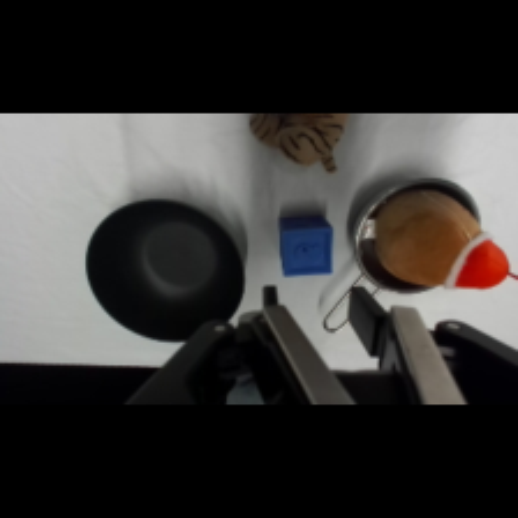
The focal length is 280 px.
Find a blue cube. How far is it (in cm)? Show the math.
Position in the image: (306, 243)
Edges: (280, 245), (331, 245)
Size in the image = 331 - 280 = 51 px
True size ≈ 5.7 cm
Distance = focal length * true size / size in the image = 280 * 5.7 / 51 = 31.3 cm
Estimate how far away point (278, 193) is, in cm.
33.8
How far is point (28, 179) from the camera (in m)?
0.333
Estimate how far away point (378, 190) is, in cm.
33.6
